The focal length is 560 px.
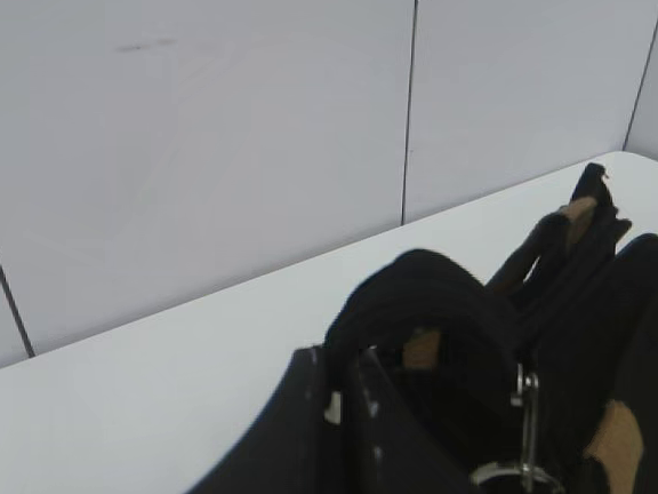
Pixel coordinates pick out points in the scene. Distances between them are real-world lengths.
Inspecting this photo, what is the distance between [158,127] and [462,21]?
1.033 ft

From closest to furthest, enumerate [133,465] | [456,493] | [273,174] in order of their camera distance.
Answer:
1. [456,493]
2. [133,465]
3. [273,174]

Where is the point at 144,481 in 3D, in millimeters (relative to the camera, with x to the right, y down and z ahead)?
(-117, 149, 360)

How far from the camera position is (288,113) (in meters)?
0.506

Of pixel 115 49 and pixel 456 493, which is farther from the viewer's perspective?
pixel 115 49

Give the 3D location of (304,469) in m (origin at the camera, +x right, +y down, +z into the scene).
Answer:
(-0.003, 0.029, 0.075)

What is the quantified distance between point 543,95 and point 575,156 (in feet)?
0.421

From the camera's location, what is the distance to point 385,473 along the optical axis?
74 millimetres

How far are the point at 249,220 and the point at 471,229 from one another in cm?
24.2

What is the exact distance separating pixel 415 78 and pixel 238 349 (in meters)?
0.314

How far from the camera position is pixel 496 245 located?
579mm

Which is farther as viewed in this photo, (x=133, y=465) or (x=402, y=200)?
(x=402, y=200)

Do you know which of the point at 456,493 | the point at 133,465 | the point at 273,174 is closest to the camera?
the point at 456,493

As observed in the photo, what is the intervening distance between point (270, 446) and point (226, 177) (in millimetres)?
442

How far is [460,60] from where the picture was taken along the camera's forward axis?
577 millimetres

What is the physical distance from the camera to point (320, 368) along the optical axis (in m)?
0.105

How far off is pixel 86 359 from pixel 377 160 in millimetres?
333

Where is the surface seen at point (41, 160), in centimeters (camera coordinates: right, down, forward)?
(-21.4, -6.4, 41.9)

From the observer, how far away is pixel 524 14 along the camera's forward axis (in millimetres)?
593

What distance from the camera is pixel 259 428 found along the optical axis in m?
0.085

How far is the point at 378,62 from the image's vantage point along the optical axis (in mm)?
530

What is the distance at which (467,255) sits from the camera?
22.37 inches

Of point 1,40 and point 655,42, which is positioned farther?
point 655,42
